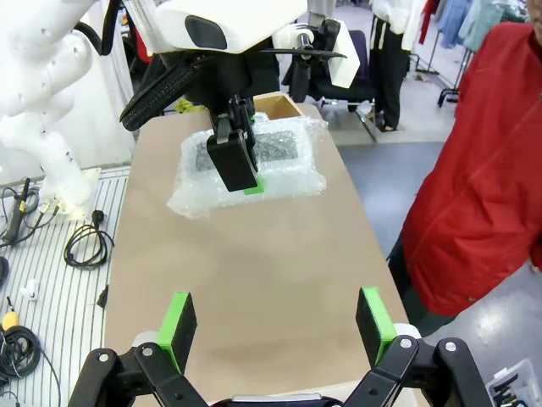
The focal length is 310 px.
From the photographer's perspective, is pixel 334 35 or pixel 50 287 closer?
pixel 334 35

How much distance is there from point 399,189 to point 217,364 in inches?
74.99

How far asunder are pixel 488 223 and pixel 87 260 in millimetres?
973

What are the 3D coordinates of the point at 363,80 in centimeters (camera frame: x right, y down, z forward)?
(73.7, -103.0, 223.6)

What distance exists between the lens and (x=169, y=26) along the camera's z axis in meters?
0.16

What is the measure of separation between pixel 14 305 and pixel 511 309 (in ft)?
8.01

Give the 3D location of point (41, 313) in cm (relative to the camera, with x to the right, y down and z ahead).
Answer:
(-63.6, 28.5, 65.1)

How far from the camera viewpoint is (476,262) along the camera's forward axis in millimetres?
525

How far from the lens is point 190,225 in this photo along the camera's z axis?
689 mm

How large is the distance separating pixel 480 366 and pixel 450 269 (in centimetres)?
123.8

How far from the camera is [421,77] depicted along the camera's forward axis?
334.7 centimetres

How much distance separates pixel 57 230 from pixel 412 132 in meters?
2.72

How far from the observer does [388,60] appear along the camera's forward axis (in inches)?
82.86

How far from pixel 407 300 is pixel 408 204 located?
1.31 m

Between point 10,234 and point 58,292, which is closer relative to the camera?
point 58,292

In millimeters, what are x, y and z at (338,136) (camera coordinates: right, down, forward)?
(543, -594, 2410)

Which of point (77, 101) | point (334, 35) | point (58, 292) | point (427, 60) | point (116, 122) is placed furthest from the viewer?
point (427, 60)

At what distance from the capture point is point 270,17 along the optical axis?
0.484 feet

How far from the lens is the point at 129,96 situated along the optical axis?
206.3 cm

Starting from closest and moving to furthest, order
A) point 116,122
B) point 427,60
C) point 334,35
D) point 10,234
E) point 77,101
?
point 334,35
point 10,234
point 77,101
point 116,122
point 427,60

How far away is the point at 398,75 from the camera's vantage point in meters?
2.19

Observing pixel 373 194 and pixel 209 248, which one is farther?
pixel 373 194

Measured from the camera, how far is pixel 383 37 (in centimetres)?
202.1
